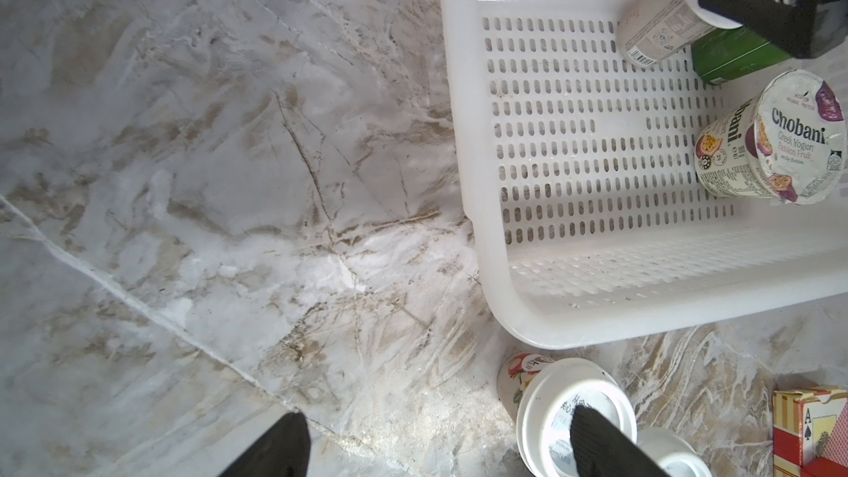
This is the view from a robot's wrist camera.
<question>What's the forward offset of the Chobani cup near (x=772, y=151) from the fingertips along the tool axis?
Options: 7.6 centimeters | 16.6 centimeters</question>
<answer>16.6 centimeters</answer>
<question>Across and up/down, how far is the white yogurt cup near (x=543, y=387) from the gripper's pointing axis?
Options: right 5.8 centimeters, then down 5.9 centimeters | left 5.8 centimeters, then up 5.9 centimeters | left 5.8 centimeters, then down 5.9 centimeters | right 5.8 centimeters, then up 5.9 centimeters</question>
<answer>right 5.8 centimeters, then down 5.9 centimeters</answer>
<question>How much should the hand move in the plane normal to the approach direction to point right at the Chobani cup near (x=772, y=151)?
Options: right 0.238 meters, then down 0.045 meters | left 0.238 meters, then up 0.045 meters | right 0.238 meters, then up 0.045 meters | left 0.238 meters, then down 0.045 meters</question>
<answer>right 0.238 meters, then up 0.045 meters</answer>
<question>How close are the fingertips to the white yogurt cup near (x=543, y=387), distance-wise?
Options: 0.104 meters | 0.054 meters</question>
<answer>0.104 meters</answer>
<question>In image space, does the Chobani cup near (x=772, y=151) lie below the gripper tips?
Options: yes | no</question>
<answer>no</answer>
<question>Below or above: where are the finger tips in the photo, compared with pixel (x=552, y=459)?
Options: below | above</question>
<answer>above</answer>
